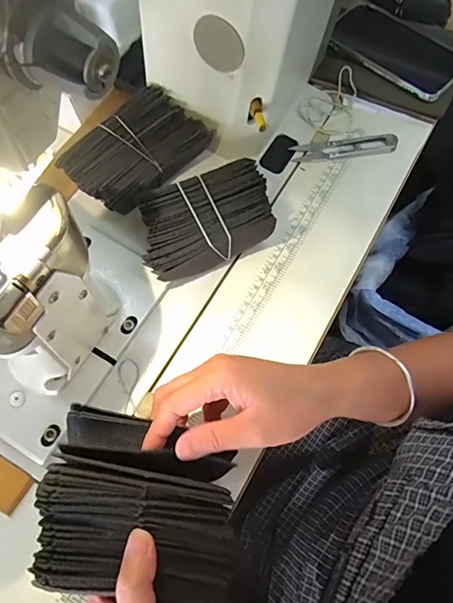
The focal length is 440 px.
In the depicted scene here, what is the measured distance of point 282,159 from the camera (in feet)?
1.638

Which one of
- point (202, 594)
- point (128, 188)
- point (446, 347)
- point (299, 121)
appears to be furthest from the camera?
point (299, 121)

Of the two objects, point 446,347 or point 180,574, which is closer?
point 180,574

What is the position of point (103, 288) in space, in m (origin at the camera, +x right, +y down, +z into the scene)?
(-0.115, -0.012, 0.413)

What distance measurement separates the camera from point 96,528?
10.69 inches

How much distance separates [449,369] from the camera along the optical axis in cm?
35.6

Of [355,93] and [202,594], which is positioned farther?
[355,93]

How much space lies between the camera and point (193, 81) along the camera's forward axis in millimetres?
413

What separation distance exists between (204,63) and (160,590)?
1.327 ft

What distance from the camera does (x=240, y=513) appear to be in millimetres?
536

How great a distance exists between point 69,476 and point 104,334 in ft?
0.493

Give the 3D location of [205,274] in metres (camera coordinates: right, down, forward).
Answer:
(-0.021, -0.027, 0.440)

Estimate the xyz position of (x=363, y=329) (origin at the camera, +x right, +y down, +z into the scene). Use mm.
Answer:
(213, 44, 688)

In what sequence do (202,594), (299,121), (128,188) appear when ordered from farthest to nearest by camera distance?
(299,121) > (128,188) > (202,594)

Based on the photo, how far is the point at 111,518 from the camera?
0.896ft

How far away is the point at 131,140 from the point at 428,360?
0.334 m

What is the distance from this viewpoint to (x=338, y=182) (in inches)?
18.99

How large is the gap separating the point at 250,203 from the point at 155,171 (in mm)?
97

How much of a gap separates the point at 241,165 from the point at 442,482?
31.9 cm

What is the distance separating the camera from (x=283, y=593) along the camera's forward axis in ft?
1.461

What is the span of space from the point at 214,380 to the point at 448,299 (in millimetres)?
429

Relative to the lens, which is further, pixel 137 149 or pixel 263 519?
pixel 263 519

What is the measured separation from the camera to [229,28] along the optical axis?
347 mm
